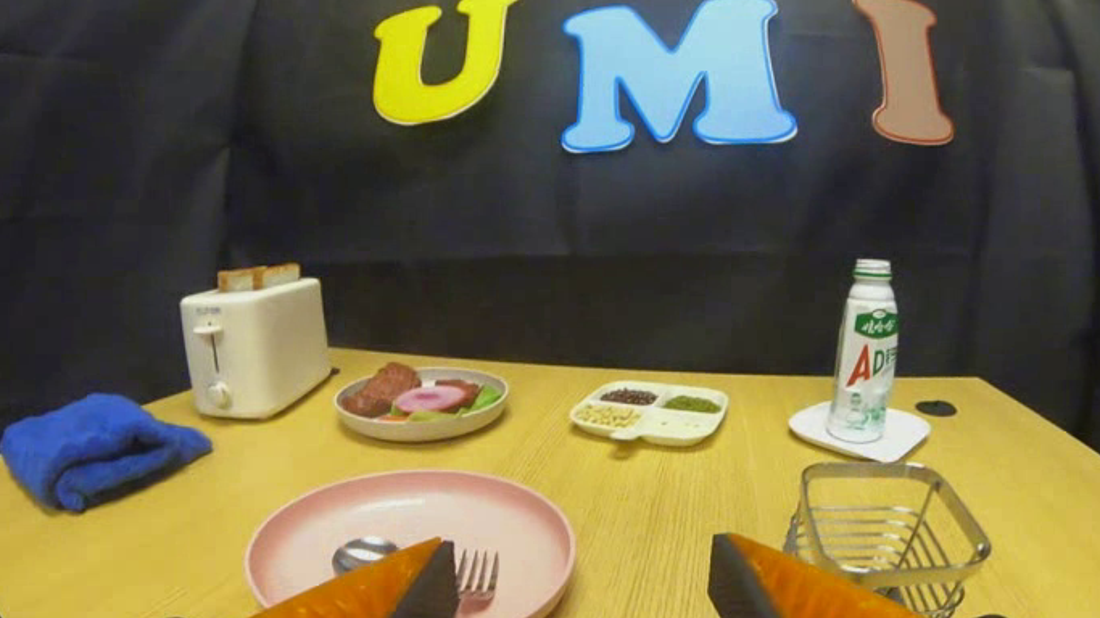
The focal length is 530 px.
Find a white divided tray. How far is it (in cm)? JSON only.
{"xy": [651, 411], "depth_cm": 55.9}
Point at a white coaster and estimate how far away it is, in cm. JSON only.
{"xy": [896, 438], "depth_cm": 45.1}
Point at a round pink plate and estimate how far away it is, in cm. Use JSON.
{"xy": [512, 533], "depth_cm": 33.8}
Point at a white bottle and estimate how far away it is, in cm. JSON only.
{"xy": [865, 350], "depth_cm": 43.6}
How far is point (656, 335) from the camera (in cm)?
77.8
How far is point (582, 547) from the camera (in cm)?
33.2
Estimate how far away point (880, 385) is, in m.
0.437
